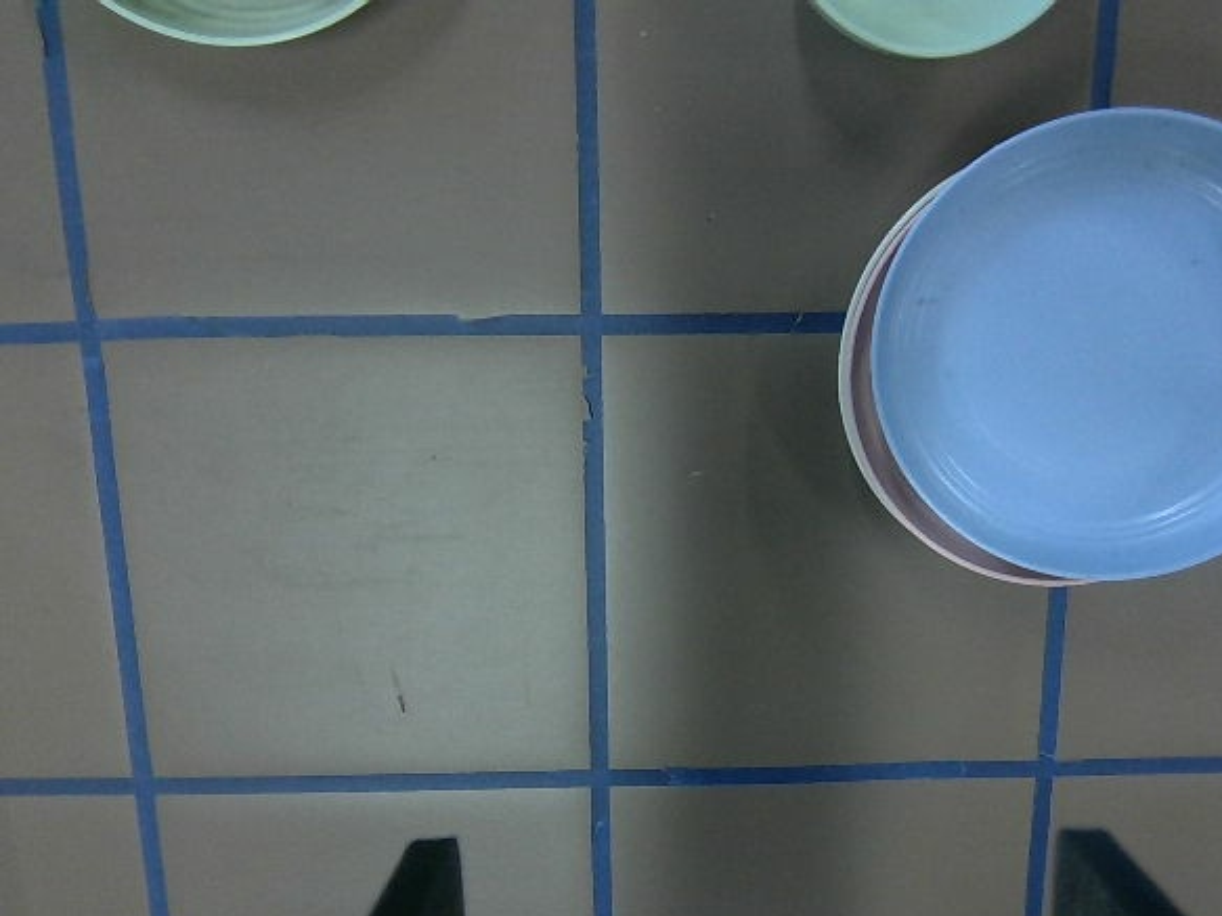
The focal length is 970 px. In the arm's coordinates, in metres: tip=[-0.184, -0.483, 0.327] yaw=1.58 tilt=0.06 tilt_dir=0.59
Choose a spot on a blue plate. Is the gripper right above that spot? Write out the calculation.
Blue plate: at (1105, 344)
Going straight down, the gripper lands at: (683, 512)
Gap right in the image ≈ 0.191 m
Gap up in the image ≈ 0.079 m
Image right, in the arm's axes = (cos(yaw), sin(yaw)) = (cos(1.58), sin(1.58)) = (-0.009, 1.000)
Image up, in the arm's axes = (-sin(yaw), cos(yaw)) = (-1.000, -0.009)
Move = gap right · image right + gap up · image up = 0.191 · (-0.009, 1.000) + 0.079 · (-1.000, -0.009) = (-0.081, 0.190) m
New position = tip + move = (-0.184, -0.483) + (-0.081, 0.190) = (-0.265, -0.293) m
Distance to move = √((-0.081)² + 0.190²) = 0.207 m
Lined up (within 0.02 m)? 0.207 ≥ 0.02, so no
